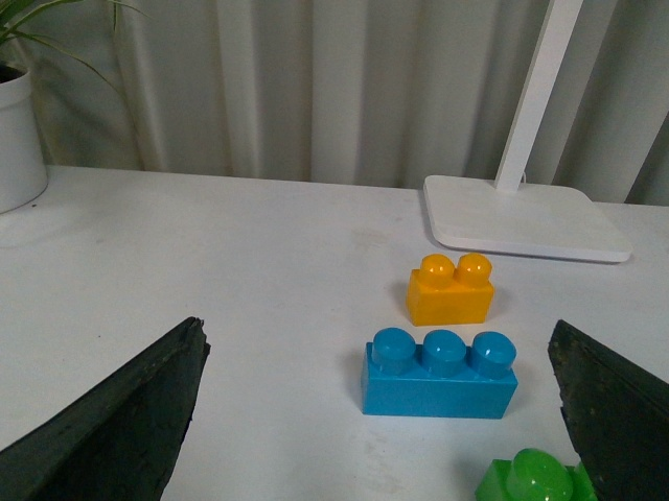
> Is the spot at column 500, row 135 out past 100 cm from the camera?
no
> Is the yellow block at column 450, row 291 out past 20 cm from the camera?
yes
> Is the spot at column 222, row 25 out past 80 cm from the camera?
no
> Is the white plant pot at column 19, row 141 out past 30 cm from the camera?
yes
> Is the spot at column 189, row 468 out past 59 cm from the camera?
no
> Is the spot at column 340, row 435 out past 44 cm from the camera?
no
